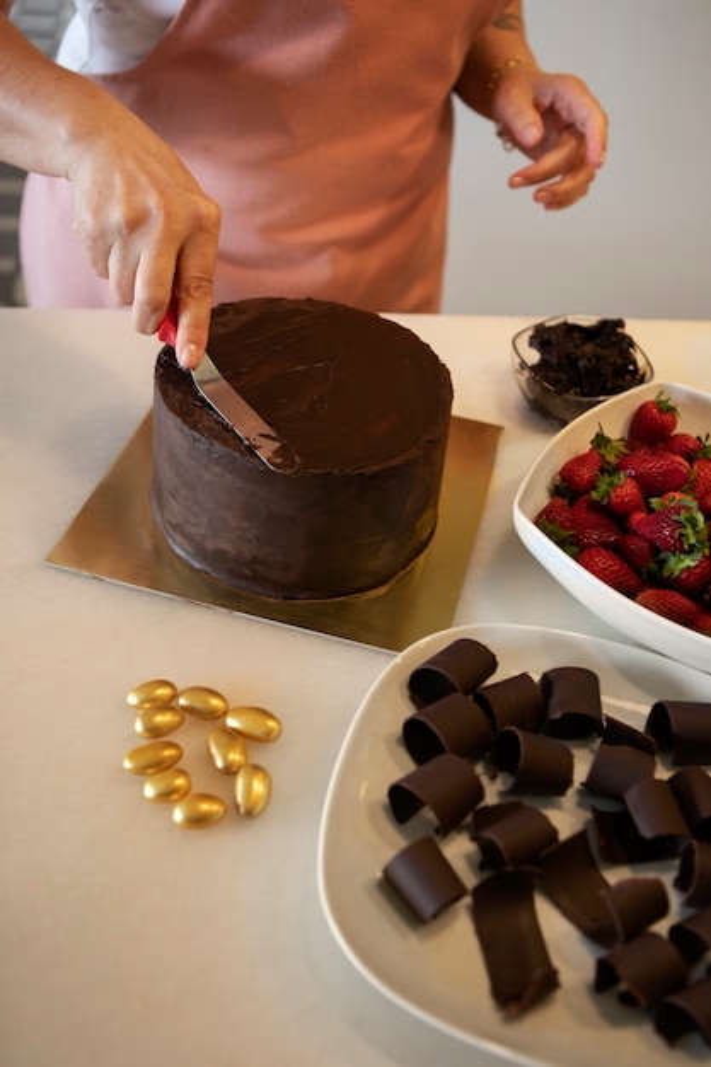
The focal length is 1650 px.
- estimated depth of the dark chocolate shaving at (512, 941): 796 mm.
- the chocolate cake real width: 182 mm.
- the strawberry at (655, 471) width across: 26 mm.
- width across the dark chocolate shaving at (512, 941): 30 mm.
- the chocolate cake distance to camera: 925 mm.
